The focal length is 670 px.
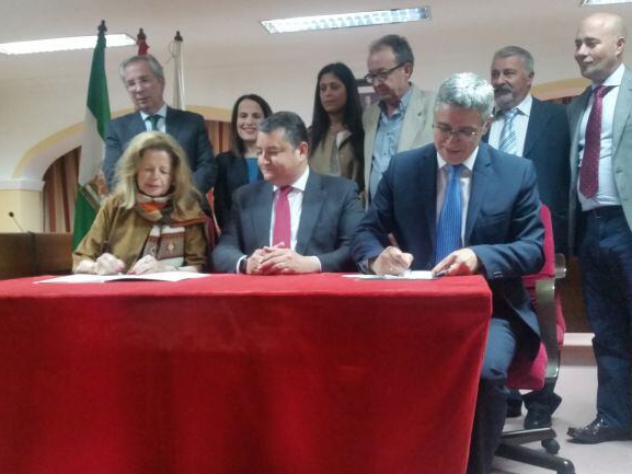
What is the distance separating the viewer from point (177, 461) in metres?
1.52

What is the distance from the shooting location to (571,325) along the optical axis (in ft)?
12.9

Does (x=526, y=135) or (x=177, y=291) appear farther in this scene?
(x=526, y=135)

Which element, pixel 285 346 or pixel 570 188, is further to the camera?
pixel 570 188

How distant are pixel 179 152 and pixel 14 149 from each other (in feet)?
21.6

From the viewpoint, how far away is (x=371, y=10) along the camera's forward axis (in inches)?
230

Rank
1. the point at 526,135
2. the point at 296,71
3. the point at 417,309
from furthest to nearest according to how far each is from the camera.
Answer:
the point at 296,71
the point at 526,135
the point at 417,309

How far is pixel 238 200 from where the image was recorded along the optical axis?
2444 millimetres

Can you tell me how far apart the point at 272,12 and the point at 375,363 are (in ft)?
16.3

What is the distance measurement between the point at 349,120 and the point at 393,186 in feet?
2.81

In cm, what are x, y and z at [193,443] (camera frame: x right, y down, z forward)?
(-28, 46, 151)

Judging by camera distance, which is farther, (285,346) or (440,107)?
(440,107)

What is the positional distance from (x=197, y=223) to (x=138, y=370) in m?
1.02

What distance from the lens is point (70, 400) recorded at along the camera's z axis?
1.53 meters

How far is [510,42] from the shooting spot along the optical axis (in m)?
6.67

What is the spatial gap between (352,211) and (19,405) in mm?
1238

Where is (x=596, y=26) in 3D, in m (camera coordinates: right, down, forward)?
(1.07, -0.80, 2.55)

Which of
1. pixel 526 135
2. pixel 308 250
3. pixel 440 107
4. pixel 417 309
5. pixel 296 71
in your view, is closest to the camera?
pixel 417 309

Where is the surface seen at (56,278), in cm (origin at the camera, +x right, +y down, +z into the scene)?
(-74, 12, 193)

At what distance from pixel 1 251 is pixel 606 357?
316 cm

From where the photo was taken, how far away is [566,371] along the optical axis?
4.19 meters

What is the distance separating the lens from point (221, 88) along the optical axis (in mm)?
7570

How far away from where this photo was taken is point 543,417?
2.75m
